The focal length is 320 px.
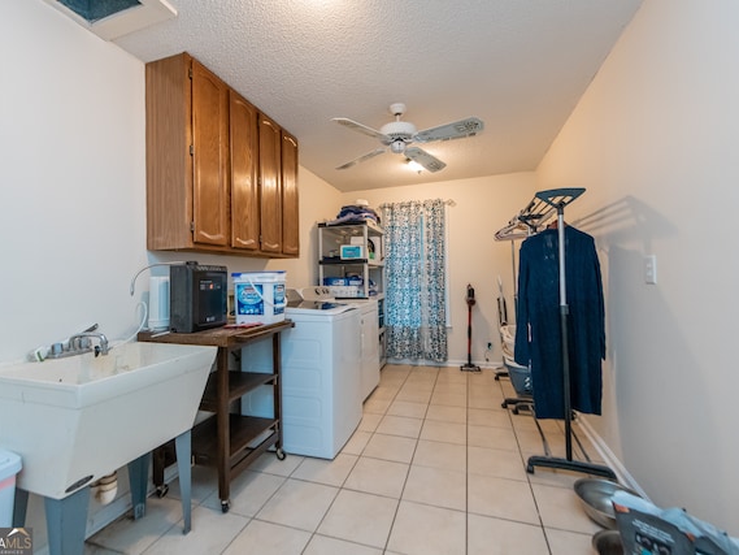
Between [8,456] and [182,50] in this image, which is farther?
[182,50]

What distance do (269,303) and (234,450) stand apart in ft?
2.64

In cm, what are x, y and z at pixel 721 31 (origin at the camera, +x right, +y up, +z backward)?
(119, 83, -110)

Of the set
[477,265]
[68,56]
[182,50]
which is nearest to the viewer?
[68,56]

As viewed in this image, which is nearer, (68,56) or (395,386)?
(68,56)

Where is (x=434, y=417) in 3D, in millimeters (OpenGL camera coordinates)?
(542, -1180, -2705)

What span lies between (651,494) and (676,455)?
35 centimetres

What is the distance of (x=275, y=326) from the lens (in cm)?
192

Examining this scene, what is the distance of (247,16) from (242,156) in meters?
0.82

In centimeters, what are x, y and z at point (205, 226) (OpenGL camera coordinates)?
(-95, 29, -184)

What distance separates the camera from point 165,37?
1.65 m

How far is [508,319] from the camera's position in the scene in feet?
13.1

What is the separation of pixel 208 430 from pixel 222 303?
0.79 m

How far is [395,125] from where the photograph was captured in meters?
2.15

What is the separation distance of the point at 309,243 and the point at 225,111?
74.8 inches

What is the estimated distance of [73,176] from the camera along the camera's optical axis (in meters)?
1.49

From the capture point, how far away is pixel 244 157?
2.20m

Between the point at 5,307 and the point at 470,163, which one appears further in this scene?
the point at 470,163

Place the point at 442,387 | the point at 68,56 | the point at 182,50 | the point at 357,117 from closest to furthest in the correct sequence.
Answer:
the point at 68,56
the point at 182,50
the point at 357,117
the point at 442,387

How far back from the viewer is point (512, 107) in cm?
244

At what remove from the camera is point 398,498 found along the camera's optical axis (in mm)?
1730

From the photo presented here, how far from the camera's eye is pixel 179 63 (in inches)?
69.9

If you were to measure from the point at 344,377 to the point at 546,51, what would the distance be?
2.38m
